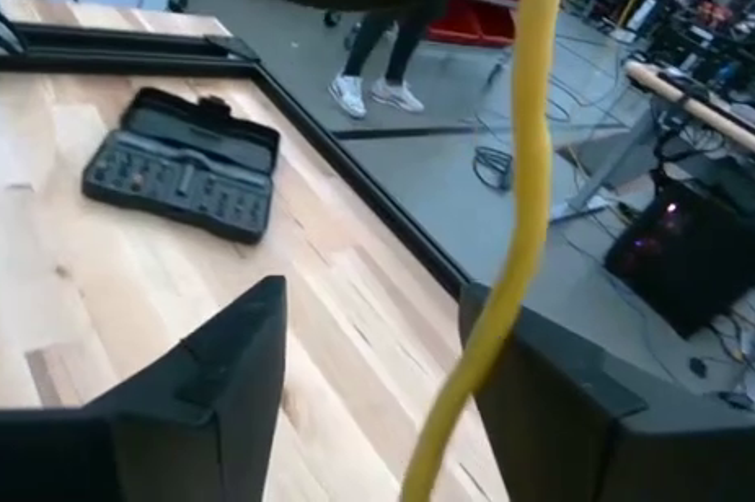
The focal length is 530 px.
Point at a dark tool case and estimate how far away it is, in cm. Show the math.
Pixel: (181, 167)
Edge pixels: (108, 134), (272, 183)
Span in pixels = √((272 − 108)² + (183 − 134)²) = 171 px
Physical span ≈ 15.4 cm
Depth = focal length × physical span ÷ span in pixels = 530 × 15.4 ÷ 171 = 47.7 cm
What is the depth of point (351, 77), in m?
2.687
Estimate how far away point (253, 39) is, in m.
2.823
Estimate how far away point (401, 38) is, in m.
2.835
